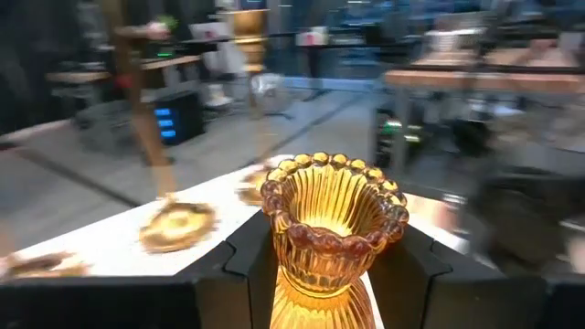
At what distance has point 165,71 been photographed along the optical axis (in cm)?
334.8

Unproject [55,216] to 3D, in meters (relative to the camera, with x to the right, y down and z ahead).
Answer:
(-1.767, 0.364, 2.159)

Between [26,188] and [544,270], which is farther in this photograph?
[26,188]

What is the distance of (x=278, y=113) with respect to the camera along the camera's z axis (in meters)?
3.795

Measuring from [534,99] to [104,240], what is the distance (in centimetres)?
153.7

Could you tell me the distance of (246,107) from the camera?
4.016m

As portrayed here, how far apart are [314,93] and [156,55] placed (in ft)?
7.879

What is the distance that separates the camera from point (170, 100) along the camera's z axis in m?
3.070

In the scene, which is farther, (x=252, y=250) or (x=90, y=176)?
(x=90, y=176)

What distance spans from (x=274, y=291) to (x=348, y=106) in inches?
165.45

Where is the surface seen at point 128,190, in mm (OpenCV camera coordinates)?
(-1371, 195, 2428)

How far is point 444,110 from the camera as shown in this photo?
2585 millimetres

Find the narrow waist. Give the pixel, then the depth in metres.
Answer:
(314,273), 0.079 metres

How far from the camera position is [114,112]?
2.970m

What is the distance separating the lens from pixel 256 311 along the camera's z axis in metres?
0.067

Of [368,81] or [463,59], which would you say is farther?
[368,81]

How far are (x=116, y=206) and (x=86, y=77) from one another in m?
1.358

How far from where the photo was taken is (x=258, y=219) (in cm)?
9.0
